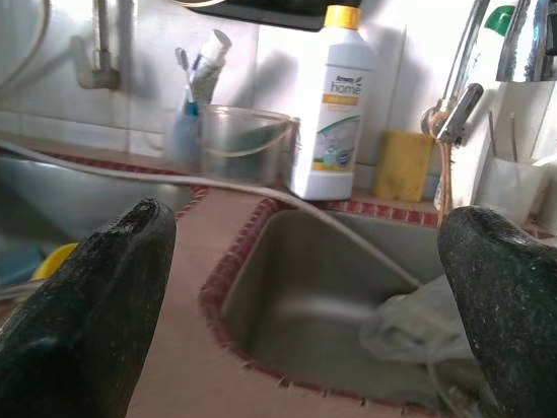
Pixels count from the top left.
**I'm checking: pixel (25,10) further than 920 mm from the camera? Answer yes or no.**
no

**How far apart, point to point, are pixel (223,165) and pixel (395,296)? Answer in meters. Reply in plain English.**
A string stretched from pixel (223,165) to pixel (395,296) would measure 0.276 m.

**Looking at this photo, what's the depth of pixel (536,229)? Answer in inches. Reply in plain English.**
Pixel (536,229) has a depth from the camera of 20.2 in.

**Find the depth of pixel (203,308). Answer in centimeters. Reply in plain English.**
Looking through the camera, pixel (203,308) is about 27.2 cm away.

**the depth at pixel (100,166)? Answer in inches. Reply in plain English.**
Pixel (100,166) lies at roughly 22.2 in from the camera.

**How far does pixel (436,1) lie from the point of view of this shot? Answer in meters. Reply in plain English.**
Pixel (436,1) sits 0.509 m from the camera.

